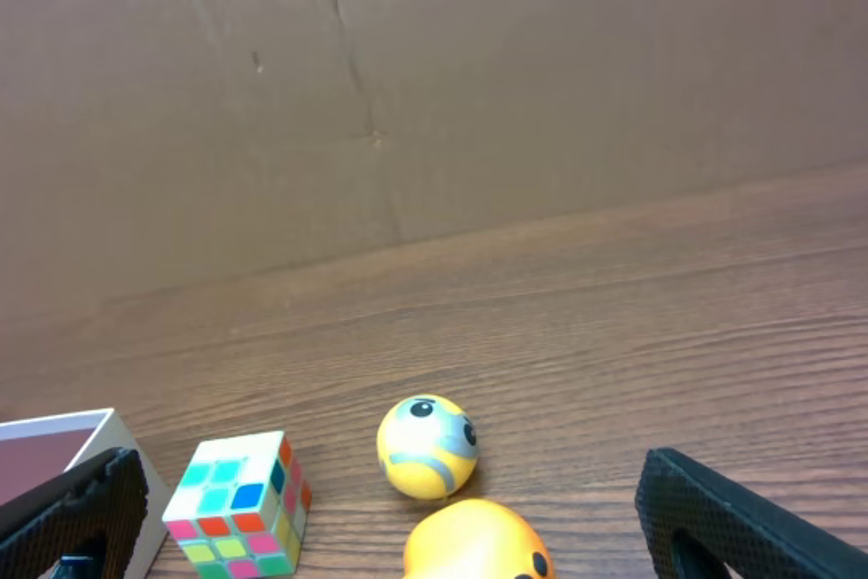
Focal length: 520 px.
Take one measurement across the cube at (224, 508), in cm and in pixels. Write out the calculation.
True size: about 8.6 cm
Endpoints: (162, 516), (311, 499)
Apparent size = sqrt((311 - 162)^2 + (516 - 499)^2) = 150 px
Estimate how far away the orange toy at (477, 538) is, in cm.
22.4
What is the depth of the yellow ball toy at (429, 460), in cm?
27.5
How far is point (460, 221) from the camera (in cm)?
61.1
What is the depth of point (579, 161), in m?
0.561
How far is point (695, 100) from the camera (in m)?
0.518
